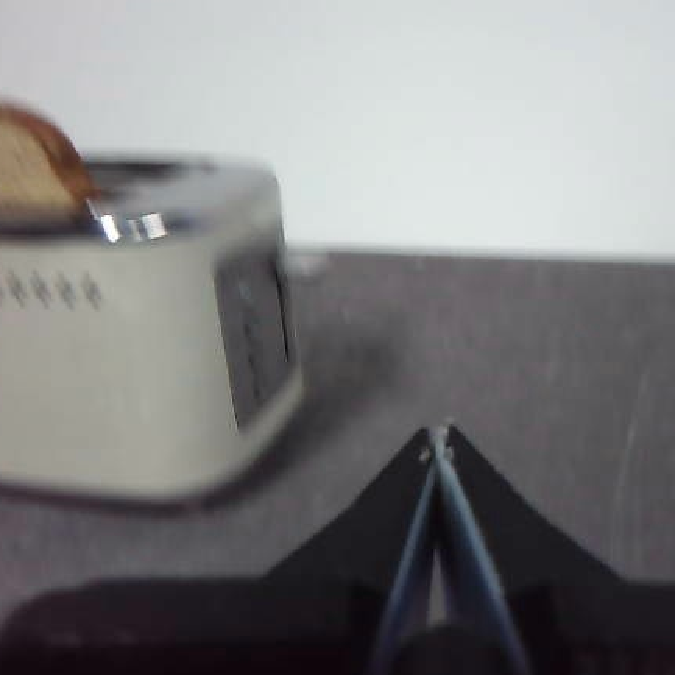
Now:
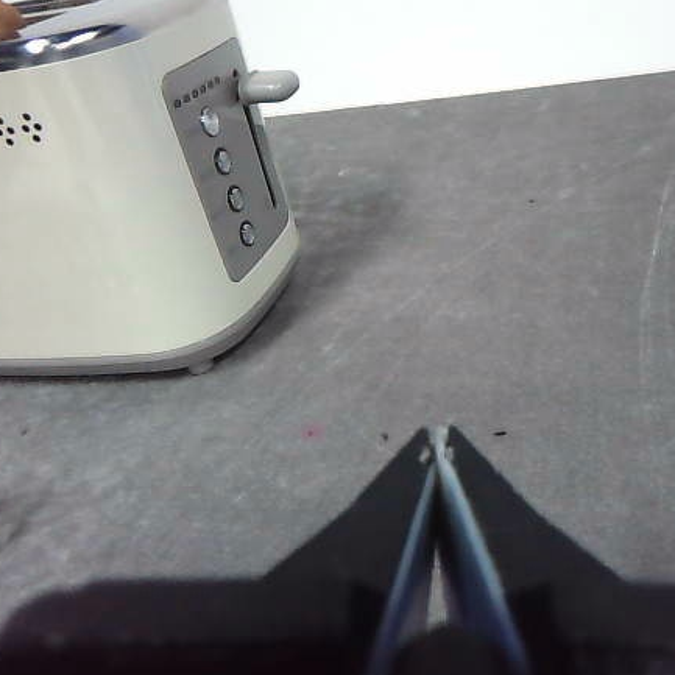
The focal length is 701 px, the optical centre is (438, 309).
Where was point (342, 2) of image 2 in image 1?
[367, 161]
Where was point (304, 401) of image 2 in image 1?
hidden
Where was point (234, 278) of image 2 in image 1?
[241, 430]
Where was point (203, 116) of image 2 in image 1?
[240, 285]
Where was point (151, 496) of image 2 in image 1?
hidden
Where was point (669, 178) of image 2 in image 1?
[647, 369]
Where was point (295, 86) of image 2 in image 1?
[324, 264]
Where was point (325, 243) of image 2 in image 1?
[324, 388]
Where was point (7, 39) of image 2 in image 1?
[82, 214]
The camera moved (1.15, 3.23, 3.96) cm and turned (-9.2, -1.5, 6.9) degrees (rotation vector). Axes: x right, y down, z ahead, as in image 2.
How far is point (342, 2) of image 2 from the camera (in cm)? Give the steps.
Same point in image 1: (367, 161)
Lens distortion: small
Corrected for the turn = (367, 161) rotated by (9.2, 1.5, -6.9) degrees = (358, 48)
Parallax in y = 48 - 2 = 46 px
Pixels from centre = 48 - 309 = -261 px
Depth = (focal length * move down - pixels from centre * move ahead) / parallax = (701 * 3.23 - (-261) * 3.96) / 46 = (2264.23 - (-1033.56)) / 46 = 3297.79 / 46 = 71.7 cm
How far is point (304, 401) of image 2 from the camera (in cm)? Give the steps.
Same point in image 1: hidden, so can't triangulate
Depth ~ 35.4 cm
